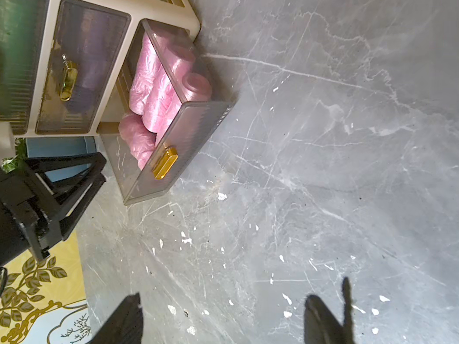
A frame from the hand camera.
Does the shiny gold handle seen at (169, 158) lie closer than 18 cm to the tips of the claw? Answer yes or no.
no
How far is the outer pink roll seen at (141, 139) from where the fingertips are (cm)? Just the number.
29.2
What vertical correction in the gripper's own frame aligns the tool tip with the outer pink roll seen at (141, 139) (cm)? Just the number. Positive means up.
-7.2
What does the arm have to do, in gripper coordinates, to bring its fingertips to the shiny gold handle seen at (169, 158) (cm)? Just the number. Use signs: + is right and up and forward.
[-5.0, -7.0, 22.1]
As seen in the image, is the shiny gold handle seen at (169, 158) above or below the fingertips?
above
